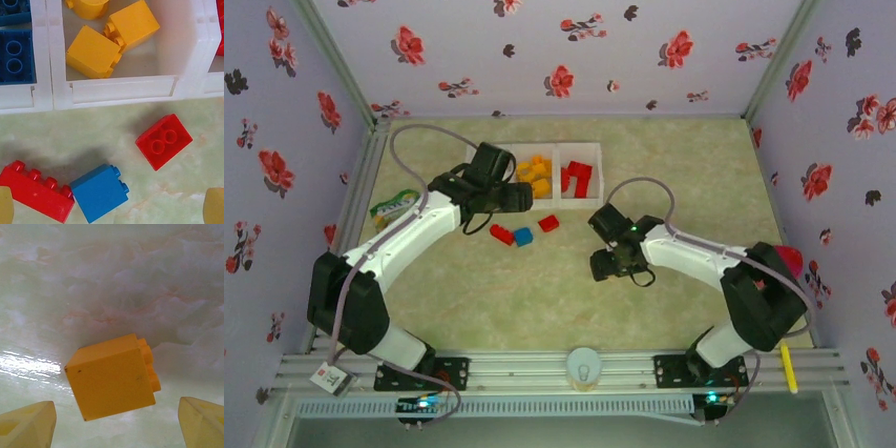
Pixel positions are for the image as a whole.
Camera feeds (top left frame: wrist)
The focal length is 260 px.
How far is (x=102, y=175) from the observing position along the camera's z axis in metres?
0.220

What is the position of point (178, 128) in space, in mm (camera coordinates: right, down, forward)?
(63, 16, 250)

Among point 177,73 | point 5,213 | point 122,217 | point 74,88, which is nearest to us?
point 5,213

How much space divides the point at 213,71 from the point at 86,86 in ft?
0.504

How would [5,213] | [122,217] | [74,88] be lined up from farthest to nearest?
1. [122,217]
2. [74,88]
3. [5,213]

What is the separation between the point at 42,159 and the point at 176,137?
0.127 m

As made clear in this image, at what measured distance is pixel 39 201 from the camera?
208 mm

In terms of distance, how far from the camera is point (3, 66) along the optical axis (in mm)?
222

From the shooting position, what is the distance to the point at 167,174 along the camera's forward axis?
0.870 ft

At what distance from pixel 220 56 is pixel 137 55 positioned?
97mm

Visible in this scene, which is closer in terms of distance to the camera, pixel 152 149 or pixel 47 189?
pixel 47 189

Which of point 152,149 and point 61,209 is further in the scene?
point 152,149

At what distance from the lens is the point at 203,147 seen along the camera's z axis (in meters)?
0.277

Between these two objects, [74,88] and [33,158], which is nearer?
[74,88]

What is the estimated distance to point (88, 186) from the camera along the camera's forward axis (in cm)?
21.7

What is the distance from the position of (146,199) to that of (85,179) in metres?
0.071

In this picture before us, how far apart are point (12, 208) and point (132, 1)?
24.2cm

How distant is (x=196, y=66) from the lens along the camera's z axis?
0.713ft

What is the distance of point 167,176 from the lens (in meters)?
0.265

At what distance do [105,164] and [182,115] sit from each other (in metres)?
0.097

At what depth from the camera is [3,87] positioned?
19.6 centimetres

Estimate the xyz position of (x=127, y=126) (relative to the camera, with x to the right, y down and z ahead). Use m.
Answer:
(0.016, 0.014, 0.261)

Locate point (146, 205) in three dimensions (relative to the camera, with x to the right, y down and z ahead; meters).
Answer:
(0.033, 0.091, 0.258)
